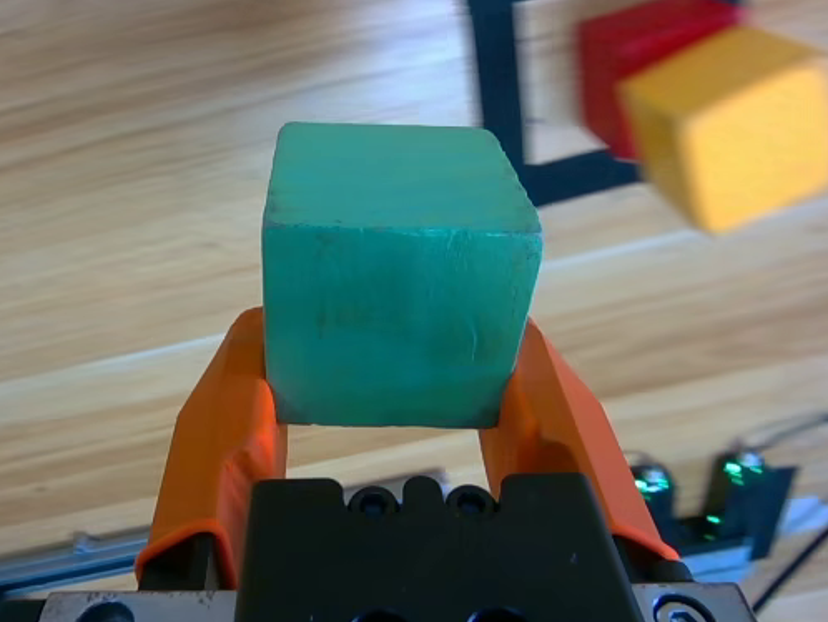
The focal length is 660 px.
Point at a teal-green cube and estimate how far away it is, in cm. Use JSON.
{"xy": [399, 271], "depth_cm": 10.1}
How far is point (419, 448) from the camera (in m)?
0.342
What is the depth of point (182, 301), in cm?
28.4
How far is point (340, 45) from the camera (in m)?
0.232
